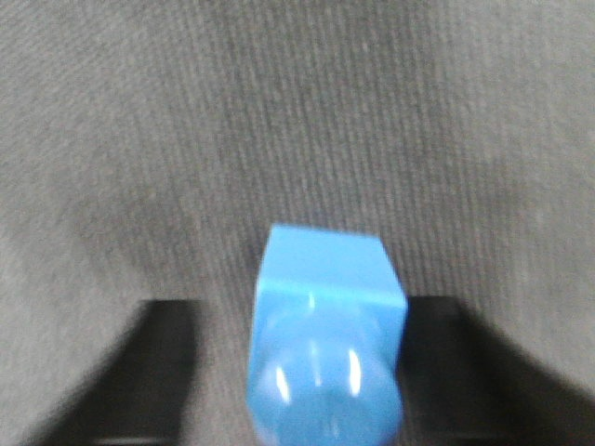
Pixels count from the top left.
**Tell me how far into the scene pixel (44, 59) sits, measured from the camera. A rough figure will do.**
13 centimeters

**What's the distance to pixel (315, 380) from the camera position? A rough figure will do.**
8 centimeters

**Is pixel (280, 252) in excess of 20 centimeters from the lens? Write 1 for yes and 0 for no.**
0

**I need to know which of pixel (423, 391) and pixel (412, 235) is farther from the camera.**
pixel (412, 235)

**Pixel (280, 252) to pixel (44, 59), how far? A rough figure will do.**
9 centimeters

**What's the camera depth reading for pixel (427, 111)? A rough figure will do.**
13 centimeters

